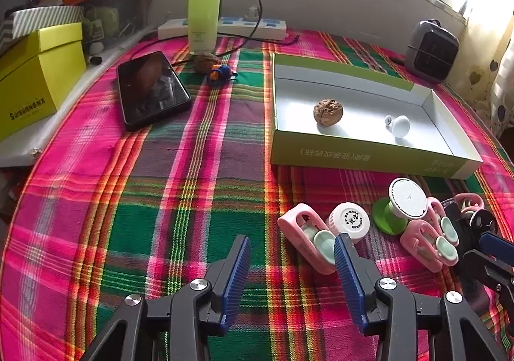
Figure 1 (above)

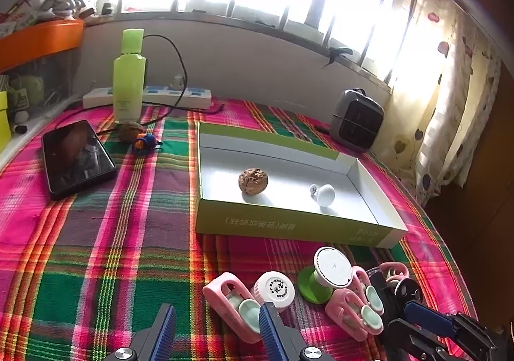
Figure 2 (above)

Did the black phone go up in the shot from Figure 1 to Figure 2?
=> no
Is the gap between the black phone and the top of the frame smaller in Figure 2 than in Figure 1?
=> no
